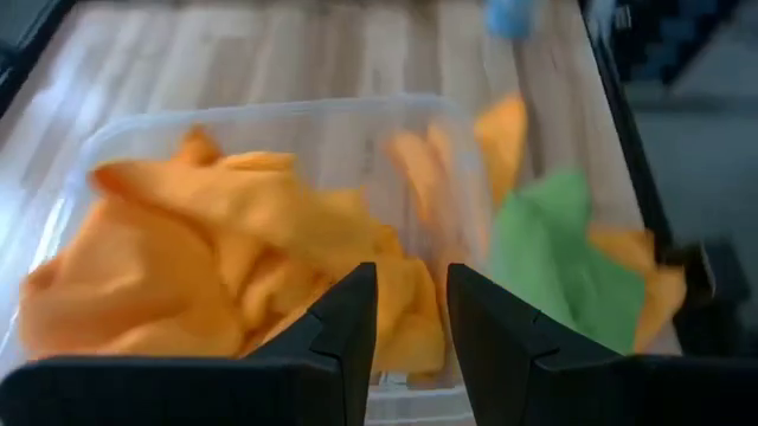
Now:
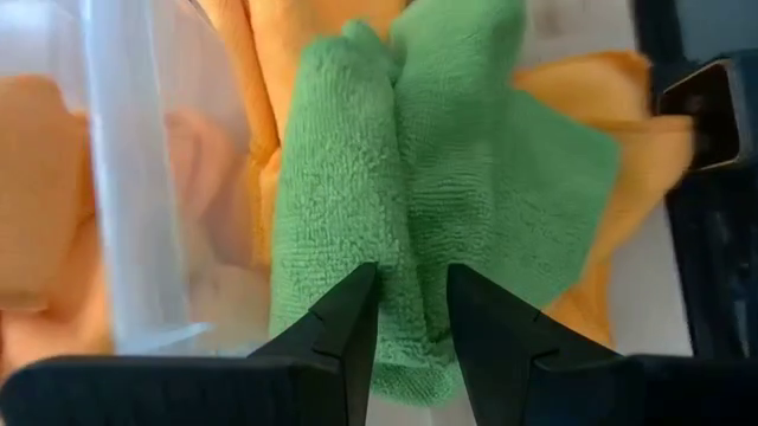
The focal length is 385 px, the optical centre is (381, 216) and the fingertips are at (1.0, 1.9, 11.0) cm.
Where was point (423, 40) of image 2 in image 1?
[555, 206]
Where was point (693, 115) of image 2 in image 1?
[682, 266]
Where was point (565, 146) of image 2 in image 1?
[616, 274]
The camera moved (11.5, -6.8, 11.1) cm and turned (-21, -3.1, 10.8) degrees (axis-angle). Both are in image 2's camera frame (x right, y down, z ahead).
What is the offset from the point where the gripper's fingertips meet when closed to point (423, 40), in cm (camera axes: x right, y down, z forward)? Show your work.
In image 1: (555, 206)
Lens distortion: small
With the camera's turn undone = (555, 206) rotated by (21, 3.1, -10.8) degrees = (580, 14)
Disparity in x = 580 - 423 = 157 px
Pixels from centre = 580 - 381 = 199 px
Depth = (focal length · move right - pixels from centre · move ahead) / disparity = (385 · 11.5 - 199 · 11.1) / 157 = (4427.5 - 2208.9) / 157 = 2218.6 / 157 = 14.1 cm
Right of the camera = (x - centre x) · depth / focal length = (423 - 381) · 14.1 / 385 = 1.5 cm
Down from the camera = (y - centre y) · depth / focal length = (40 - 216) · 14.1 / 385 = -6.4 cm
Offset = (right, down, depth) - fingertips = (1.5, -6.4, 14.1) - (1.0, 1.9, 11.0) = (0.5, -8.3, 3.1) cm
If I closed now, would that point be between the fingertips? no
